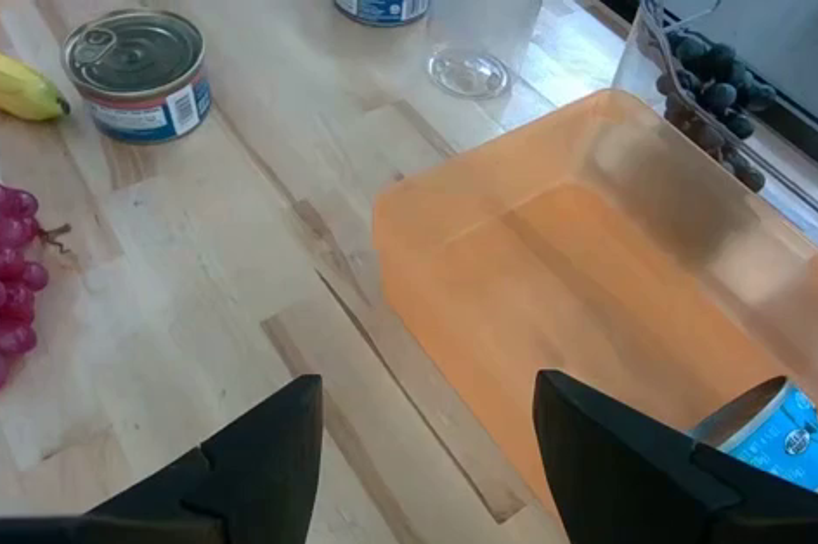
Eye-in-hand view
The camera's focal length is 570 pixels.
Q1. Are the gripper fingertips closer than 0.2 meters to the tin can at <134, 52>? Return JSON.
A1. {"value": false}

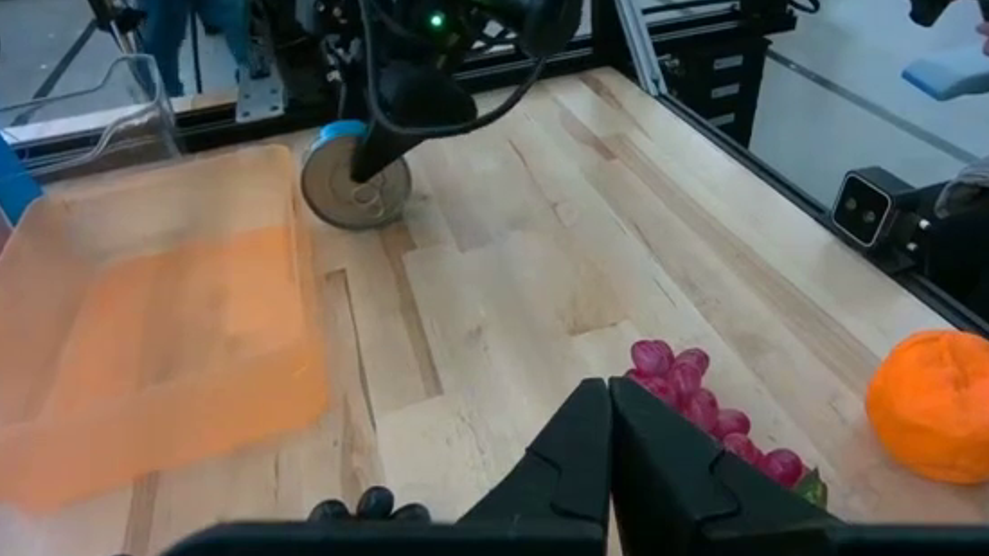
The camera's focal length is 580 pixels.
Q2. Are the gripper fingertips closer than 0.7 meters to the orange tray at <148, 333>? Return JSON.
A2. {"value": true}

